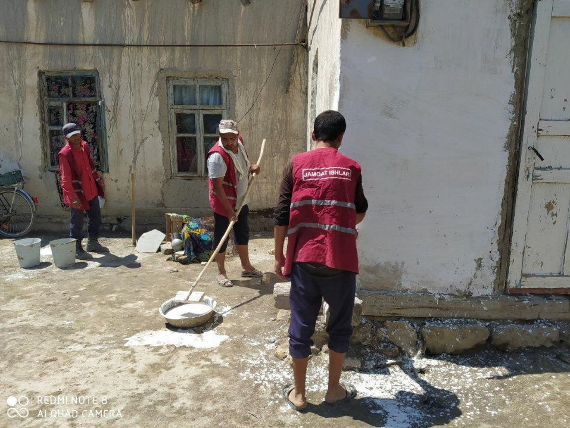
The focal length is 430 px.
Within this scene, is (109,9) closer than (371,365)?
No

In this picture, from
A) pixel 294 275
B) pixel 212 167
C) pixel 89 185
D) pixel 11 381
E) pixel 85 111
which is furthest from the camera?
pixel 85 111

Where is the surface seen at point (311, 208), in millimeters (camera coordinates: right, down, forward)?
(154, -33, 2496)

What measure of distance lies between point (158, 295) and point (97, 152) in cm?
361

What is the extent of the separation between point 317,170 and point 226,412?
1653 millimetres

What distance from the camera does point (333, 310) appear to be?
2593 millimetres

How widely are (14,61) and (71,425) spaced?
6.52m

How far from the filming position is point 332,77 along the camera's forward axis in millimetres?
3466

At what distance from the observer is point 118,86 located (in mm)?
6950

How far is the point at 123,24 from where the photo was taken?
268 inches

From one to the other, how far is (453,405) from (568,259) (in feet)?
5.08

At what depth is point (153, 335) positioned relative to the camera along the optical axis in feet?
12.4

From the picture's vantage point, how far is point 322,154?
2520mm

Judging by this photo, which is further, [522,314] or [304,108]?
[304,108]

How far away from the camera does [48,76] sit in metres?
7.06

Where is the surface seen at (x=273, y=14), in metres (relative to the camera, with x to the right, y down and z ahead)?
(-0.18, -3.13, 6.69)

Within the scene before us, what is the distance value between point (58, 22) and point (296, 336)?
22.3 feet

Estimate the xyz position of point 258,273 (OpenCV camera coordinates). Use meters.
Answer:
(-0.32, 0.71, 5.15)

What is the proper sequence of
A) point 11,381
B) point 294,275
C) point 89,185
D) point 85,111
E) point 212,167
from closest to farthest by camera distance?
point 294,275, point 11,381, point 212,167, point 89,185, point 85,111

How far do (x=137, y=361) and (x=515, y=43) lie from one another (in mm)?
3754

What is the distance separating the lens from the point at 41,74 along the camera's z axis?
705cm

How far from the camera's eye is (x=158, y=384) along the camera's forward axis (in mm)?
3058

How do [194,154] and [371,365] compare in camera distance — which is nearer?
[371,365]
